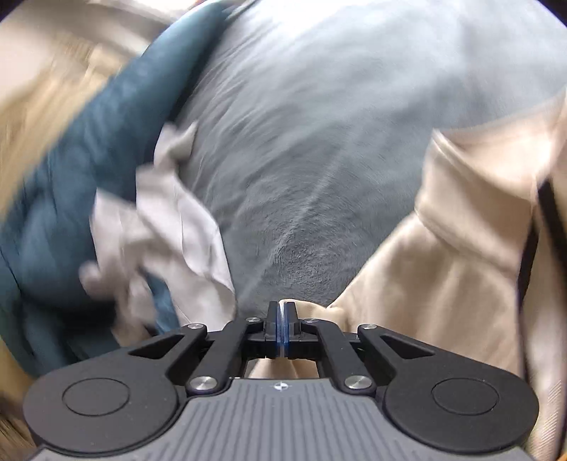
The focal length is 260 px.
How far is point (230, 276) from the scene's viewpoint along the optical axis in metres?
0.319

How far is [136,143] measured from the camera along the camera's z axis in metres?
0.537

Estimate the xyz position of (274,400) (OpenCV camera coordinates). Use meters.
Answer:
(-0.002, 0.037, 0.054)

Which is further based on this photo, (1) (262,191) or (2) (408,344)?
(1) (262,191)

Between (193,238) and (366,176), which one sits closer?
(366,176)

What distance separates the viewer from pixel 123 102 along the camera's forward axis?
529mm

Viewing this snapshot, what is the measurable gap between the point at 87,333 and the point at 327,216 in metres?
0.595

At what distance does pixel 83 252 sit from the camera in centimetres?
43.2

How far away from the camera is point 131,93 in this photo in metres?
0.539

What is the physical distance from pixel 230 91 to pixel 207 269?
14.49 inches

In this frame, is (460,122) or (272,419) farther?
(460,122)

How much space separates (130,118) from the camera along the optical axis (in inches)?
20.65

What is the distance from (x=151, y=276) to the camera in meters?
0.386

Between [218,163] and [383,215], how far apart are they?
1.003 ft

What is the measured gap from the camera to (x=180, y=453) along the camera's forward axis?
36 mm

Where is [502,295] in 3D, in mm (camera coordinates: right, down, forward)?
(129, 31, 112)

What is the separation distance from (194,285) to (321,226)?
0.642ft

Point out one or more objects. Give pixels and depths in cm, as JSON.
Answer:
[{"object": "beige garment", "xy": [442, 266], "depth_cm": 14.2}]
